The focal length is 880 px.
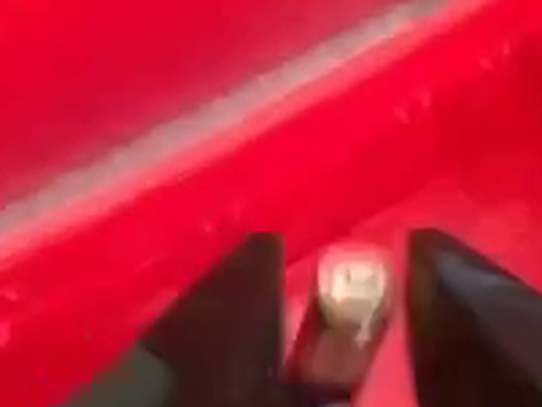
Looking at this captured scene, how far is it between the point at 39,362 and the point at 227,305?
108 mm

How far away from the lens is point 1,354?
0.527ft

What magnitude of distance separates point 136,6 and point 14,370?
7.6cm

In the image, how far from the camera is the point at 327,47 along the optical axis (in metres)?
0.270

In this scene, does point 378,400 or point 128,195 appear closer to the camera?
point 128,195

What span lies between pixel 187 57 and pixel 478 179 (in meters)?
0.095

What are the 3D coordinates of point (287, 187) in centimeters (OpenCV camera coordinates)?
(0.3, -0.4, 17.6)

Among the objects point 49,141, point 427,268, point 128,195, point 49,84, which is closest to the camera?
point 427,268

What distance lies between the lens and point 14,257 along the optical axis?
130mm

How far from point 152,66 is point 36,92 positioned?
0.034 metres

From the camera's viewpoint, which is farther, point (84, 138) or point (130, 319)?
point (84, 138)

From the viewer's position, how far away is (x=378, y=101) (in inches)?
6.59

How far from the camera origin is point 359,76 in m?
0.152

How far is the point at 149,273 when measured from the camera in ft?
0.561

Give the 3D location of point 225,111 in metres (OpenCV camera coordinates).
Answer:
(-0.014, -0.028, 0.258)

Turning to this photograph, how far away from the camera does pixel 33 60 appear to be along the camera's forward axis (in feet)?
0.566

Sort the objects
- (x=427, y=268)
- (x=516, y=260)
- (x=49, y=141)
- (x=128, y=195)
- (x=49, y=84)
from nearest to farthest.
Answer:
(x=427, y=268) → (x=128, y=195) → (x=49, y=84) → (x=49, y=141) → (x=516, y=260)

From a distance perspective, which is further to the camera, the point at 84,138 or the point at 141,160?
the point at 141,160

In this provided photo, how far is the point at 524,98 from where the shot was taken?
243mm

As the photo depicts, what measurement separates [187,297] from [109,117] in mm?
144

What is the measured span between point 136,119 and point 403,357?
0.312 ft

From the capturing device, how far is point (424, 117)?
0.640ft

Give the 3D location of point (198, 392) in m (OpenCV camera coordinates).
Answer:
(-0.006, 0.014, 0.067)
